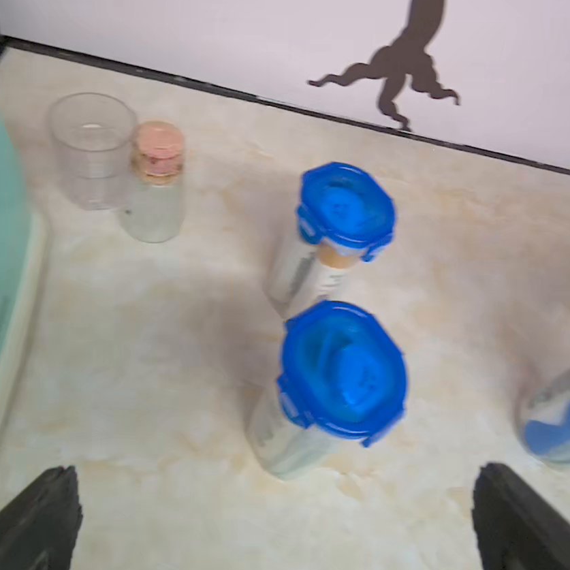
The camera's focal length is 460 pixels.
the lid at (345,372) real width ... 8.4 centimeters
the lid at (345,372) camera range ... 28.9 centimeters
